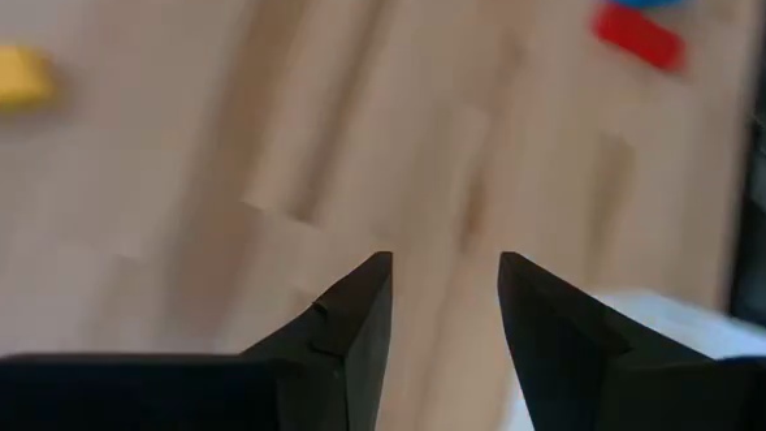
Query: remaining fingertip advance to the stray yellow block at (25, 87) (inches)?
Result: 5.2 inches more.
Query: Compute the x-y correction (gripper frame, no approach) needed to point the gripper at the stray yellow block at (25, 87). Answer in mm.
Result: Shift 219 millimeters left and 36 millimeters up.
